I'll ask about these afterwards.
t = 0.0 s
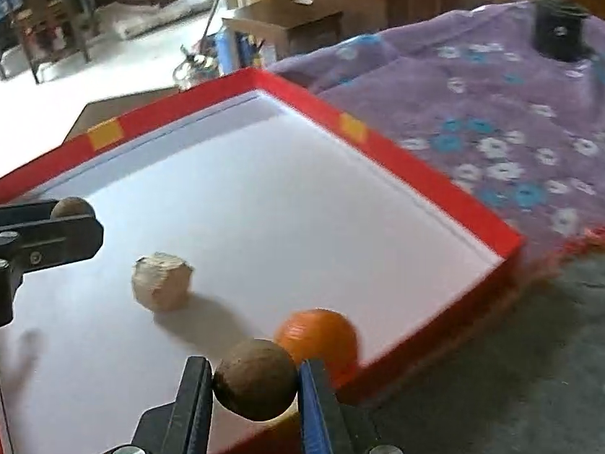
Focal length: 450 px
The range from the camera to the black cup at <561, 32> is 13 in.
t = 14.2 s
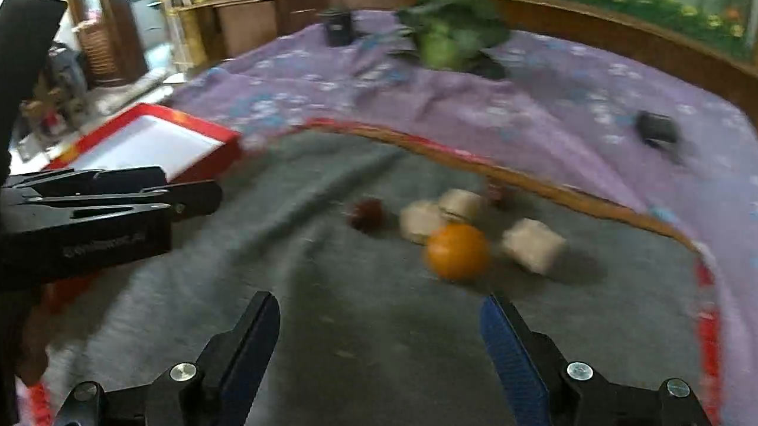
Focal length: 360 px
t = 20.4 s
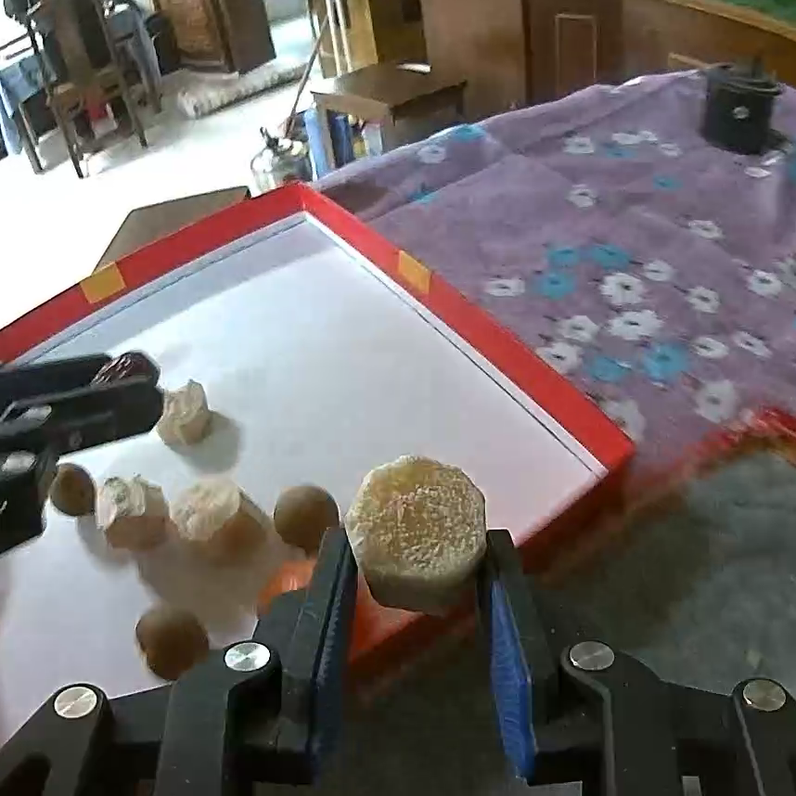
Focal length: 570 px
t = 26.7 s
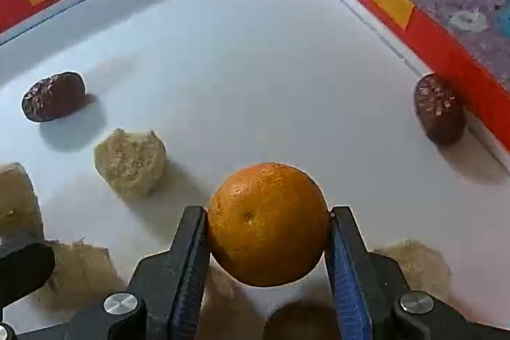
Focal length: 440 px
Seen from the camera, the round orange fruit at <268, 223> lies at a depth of 4 in.
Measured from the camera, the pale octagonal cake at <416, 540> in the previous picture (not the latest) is 4 in away.
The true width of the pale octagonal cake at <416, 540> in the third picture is 1 in.
